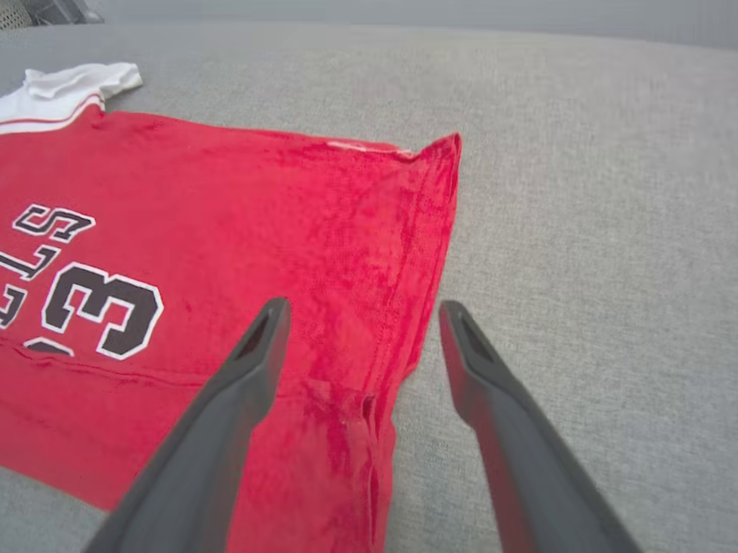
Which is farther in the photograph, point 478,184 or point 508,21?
point 508,21

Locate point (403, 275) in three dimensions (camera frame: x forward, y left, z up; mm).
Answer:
(208, -18, 1)

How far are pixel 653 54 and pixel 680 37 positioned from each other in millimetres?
222

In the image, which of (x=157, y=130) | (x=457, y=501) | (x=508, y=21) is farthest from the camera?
(x=508, y=21)

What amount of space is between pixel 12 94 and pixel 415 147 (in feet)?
1.250

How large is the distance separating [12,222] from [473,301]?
322 mm

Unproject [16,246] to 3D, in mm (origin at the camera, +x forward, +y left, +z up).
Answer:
(244, 246, 21)

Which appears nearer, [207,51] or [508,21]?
[207,51]

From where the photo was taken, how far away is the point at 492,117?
0.266m

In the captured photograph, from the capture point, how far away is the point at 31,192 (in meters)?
0.266

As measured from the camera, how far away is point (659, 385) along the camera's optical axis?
0.178m

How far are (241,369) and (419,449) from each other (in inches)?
4.86

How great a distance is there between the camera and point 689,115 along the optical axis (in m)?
0.256

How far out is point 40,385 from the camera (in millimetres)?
204

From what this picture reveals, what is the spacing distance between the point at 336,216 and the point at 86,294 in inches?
6.30

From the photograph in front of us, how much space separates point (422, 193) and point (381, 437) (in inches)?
5.43

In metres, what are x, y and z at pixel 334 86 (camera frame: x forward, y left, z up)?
(0.295, 0.028, 0.150)

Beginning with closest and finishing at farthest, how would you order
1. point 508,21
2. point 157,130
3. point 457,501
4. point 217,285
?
point 457,501, point 217,285, point 157,130, point 508,21

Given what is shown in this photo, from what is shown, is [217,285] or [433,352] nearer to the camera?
[433,352]

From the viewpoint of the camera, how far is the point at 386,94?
286mm

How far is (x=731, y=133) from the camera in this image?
9.71 inches

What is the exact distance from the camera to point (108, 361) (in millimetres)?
202

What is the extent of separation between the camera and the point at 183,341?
7.94 inches
